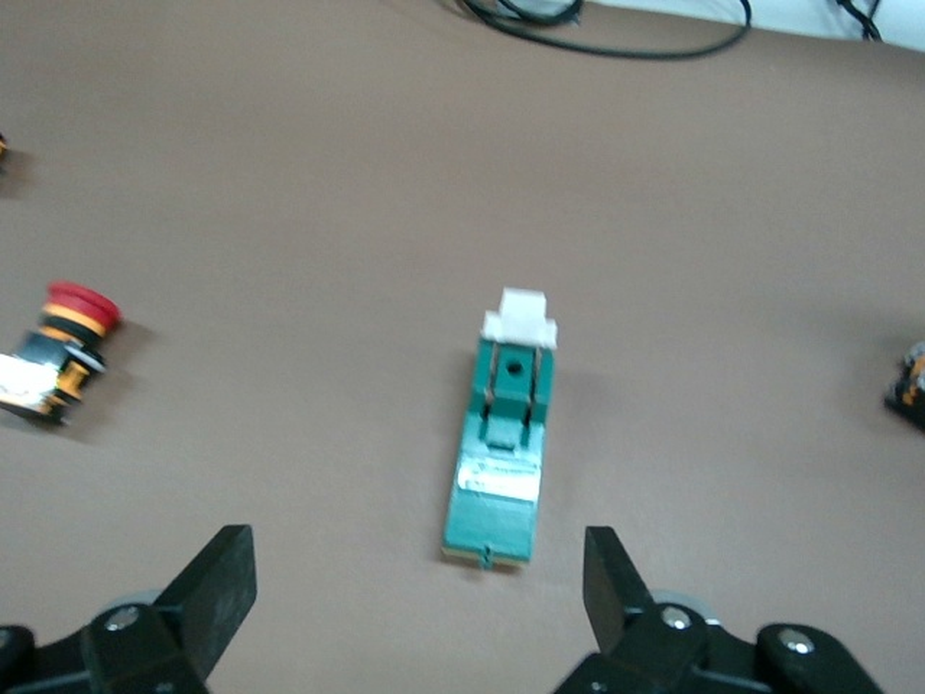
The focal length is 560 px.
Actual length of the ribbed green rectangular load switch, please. 14.3 centimetres.
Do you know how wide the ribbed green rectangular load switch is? 4.2 centimetres.
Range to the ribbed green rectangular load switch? 27.2 centimetres.
